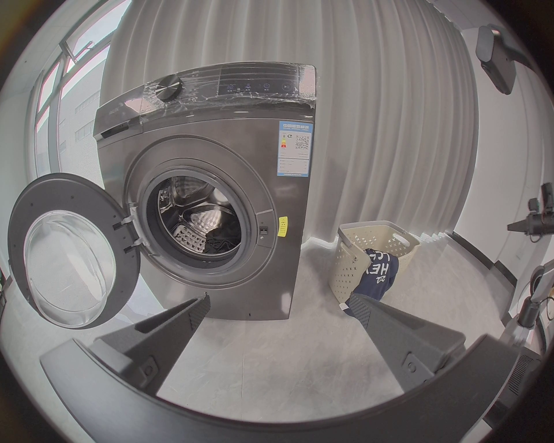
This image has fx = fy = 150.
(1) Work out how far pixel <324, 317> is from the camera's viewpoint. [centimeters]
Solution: 59.5 cm or so.
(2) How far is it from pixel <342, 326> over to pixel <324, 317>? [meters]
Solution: The distance is about 0.094 m.
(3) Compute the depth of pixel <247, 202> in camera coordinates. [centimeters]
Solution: The camera is 33.8 cm from pixel <247, 202>.
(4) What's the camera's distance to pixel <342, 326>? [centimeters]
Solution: Somewhere near 54.5 cm.
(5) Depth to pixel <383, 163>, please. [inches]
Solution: Approximately 33.4 in.
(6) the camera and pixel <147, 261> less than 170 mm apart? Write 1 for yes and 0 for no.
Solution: 0
